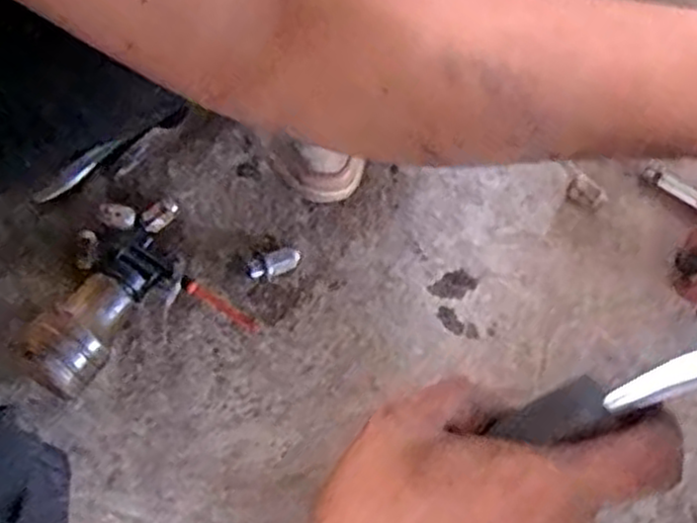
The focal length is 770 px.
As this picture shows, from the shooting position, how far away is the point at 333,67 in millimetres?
332

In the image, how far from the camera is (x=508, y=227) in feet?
2.376

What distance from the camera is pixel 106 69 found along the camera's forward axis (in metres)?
0.407

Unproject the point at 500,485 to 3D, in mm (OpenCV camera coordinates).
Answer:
(44, 66, 225)

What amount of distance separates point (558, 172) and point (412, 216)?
141 mm

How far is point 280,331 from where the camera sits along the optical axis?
27.10 inches

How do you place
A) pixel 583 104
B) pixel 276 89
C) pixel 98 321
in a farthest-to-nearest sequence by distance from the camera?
pixel 98 321, pixel 276 89, pixel 583 104

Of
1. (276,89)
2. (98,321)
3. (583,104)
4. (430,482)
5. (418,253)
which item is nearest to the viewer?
(430,482)

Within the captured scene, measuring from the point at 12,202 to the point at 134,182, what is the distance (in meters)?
0.113

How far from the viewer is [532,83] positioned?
311 millimetres

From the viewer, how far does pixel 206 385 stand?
67.4 centimetres

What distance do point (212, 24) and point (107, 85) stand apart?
0.380 ft

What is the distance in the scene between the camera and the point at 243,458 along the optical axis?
2.158 ft

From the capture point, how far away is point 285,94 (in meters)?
0.338

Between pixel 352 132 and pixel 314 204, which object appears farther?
pixel 314 204

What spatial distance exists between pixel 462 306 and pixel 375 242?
0.100 m

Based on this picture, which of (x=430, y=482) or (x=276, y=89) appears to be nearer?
(x=430, y=482)

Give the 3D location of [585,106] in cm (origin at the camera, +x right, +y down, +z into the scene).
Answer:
(9.2, -6.0, 30.6)

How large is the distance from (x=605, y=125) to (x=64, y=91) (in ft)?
0.899

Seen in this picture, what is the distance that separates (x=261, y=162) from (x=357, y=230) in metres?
0.114

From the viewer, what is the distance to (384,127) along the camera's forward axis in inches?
13.20

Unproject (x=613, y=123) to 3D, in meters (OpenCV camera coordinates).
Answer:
(0.102, -0.053, 0.304)
